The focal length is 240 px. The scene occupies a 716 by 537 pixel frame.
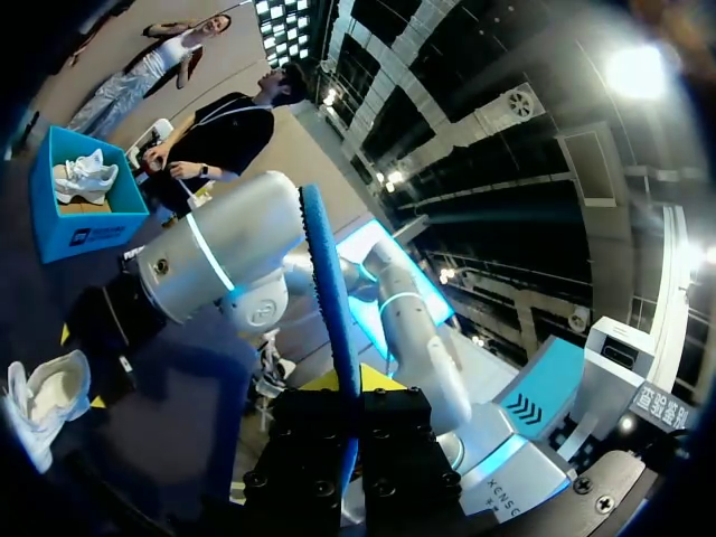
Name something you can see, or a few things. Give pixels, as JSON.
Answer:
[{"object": "insole", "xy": [331, 302]}]

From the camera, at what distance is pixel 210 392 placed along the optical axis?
0.526 m

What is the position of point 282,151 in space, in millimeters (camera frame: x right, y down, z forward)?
(-765, -1274, 2149)

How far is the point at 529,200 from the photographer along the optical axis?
3.331 m

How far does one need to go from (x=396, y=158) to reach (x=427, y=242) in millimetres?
2771

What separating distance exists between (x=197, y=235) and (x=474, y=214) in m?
5.603

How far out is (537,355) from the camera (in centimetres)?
171.7

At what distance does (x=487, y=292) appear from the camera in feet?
19.202

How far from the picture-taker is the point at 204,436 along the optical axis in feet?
1.245

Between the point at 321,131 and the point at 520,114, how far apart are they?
5.945m

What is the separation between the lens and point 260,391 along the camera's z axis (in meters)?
1.383

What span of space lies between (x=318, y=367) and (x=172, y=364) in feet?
5.937

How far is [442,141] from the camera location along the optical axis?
13.272ft

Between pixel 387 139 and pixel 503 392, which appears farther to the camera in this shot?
pixel 387 139

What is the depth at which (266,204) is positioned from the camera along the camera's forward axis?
0.703 feet

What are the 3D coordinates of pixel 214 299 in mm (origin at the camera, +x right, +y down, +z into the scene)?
(-149, 27, 216)

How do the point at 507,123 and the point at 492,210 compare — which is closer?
the point at 507,123

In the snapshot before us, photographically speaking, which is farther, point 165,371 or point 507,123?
point 507,123
